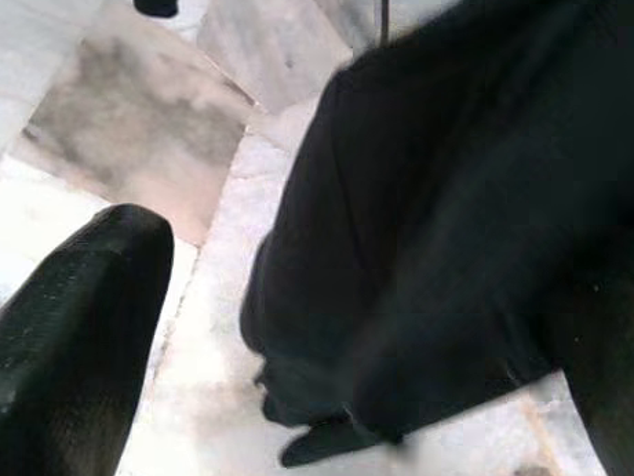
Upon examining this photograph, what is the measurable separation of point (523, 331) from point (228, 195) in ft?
2.603

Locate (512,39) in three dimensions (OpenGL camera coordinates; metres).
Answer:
(0.032, 0.032, -0.088)

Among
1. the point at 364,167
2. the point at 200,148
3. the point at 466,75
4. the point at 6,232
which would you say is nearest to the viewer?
the point at 466,75

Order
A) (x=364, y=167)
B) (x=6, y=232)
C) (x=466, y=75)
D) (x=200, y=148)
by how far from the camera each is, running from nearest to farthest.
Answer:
1. (x=466, y=75)
2. (x=364, y=167)
3. (x=6, y=232)
4. (x=200, y=148)

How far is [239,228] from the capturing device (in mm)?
843

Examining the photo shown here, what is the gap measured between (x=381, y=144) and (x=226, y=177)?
0.778m

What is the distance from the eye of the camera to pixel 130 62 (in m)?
0.925

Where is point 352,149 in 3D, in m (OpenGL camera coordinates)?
(0.008, 0.020, -0.124)

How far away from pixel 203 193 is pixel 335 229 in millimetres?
745

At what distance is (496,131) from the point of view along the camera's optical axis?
8.3cm

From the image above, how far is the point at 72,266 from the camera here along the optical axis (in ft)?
0.230

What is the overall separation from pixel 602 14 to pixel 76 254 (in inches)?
3.01

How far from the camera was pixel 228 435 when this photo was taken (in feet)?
2.359

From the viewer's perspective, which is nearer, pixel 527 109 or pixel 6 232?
pixel 527 109

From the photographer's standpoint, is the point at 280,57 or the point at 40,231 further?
the point at 280,57

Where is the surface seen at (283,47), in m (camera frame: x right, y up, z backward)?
(-0.063, 0.356, -1.021)

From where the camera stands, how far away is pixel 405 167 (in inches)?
4.26

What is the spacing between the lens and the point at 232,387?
74.4 centimetres

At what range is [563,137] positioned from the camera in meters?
0.078

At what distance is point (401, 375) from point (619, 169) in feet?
0.180

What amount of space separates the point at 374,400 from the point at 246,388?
0.659 m

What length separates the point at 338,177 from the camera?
12.9 cm

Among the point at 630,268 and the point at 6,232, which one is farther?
the point at 6,232
